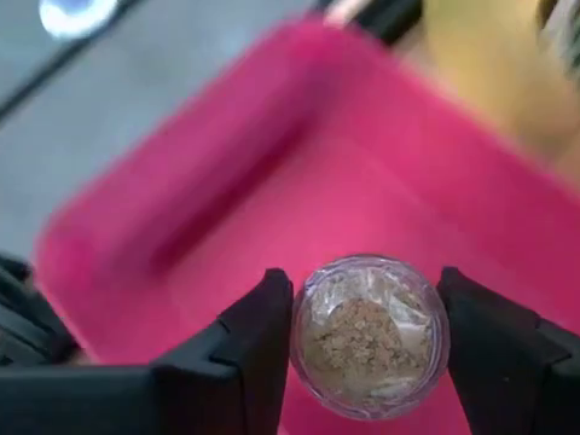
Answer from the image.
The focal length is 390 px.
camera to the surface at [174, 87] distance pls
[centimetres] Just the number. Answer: 135
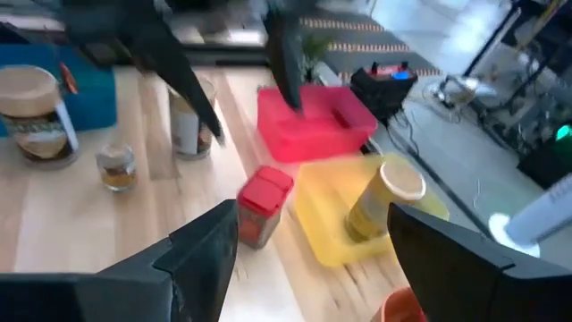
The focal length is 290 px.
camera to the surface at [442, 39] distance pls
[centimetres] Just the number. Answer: 401
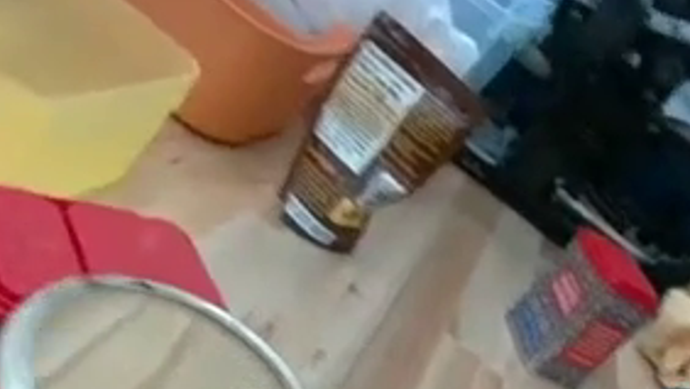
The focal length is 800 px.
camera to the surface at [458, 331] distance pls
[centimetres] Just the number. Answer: 48
